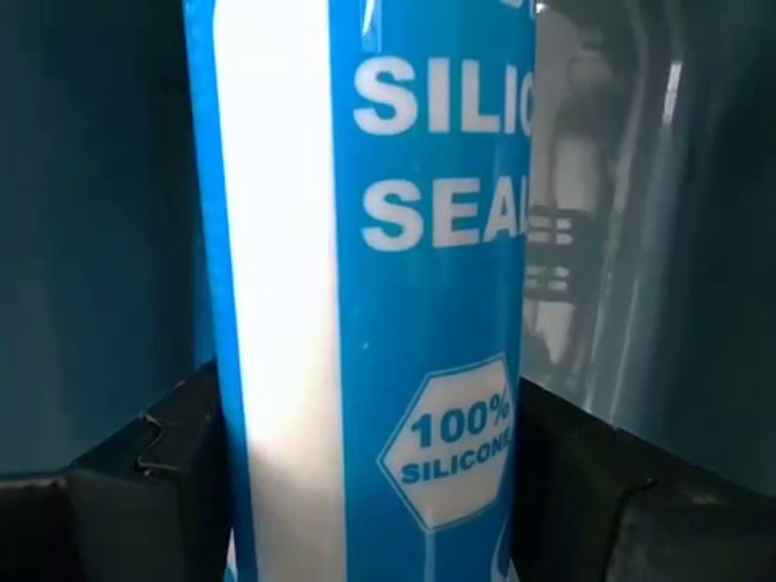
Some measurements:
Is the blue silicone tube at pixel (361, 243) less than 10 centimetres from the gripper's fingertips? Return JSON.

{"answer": true}

